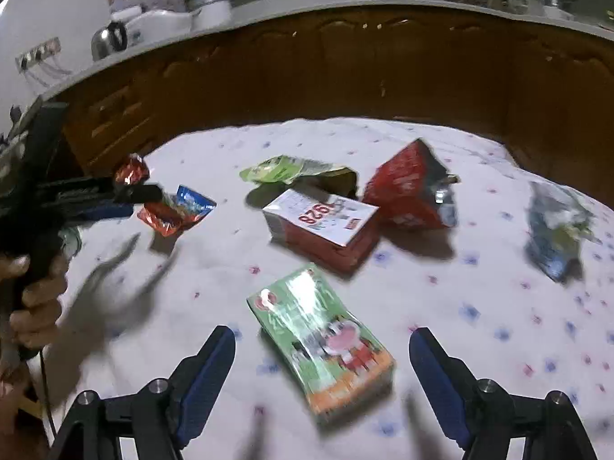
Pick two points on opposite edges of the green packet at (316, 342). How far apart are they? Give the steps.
Actual size ≈ 4.4 cm
Opposite edges: (285, 361), (356, 319)
Apparent size = √((356 - 285)² + (361 - 319)²) = 82 px
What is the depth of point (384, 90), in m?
1.201
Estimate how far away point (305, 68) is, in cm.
118.9
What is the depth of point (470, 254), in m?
0.195
